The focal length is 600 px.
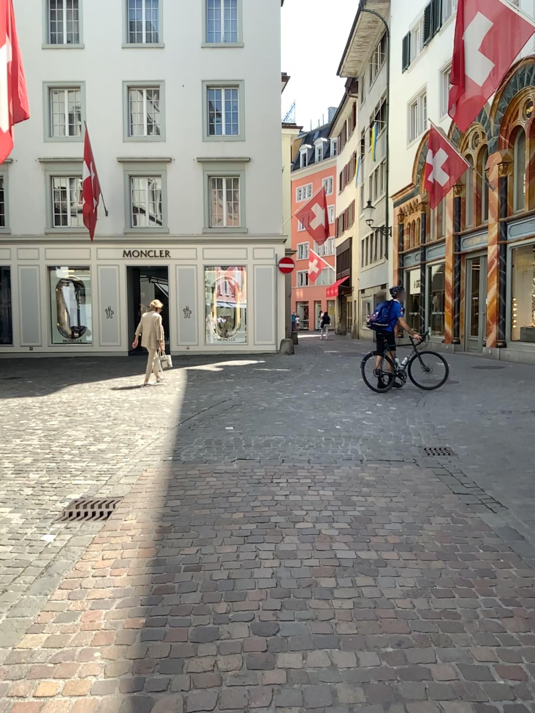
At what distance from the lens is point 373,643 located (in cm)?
251

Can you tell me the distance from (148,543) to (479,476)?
2783 mm

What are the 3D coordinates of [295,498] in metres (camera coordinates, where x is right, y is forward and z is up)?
(0.20, 4.41, -1.07)

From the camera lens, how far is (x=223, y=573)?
3.17 metres

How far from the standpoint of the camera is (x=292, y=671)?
7.61 ft

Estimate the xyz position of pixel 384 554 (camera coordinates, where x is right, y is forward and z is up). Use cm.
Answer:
(66, 341, -114)

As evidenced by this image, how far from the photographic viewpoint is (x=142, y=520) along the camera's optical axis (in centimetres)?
400

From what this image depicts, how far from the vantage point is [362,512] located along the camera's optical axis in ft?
13.4

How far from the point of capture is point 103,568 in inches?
129

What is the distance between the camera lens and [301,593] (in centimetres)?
294

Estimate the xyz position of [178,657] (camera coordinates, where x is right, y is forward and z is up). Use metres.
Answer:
(-0.37, 2.43, -1.24)

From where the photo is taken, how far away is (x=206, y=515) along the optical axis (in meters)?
4.08

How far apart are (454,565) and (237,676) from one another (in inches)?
59.5

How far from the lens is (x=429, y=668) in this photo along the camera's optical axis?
2.34m
